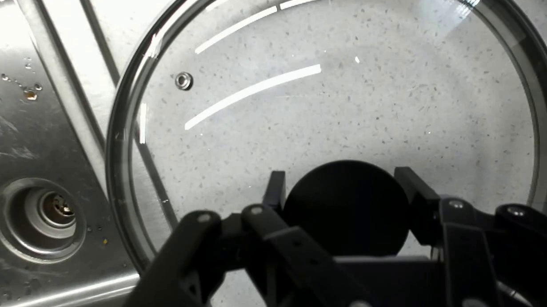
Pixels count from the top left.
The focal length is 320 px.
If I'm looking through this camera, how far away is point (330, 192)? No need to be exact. 147 mm
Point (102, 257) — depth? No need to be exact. 424 mm
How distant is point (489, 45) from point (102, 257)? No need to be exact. 474 mm
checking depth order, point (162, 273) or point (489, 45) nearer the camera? point (162, 273)
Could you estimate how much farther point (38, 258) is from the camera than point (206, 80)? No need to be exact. 193 mm
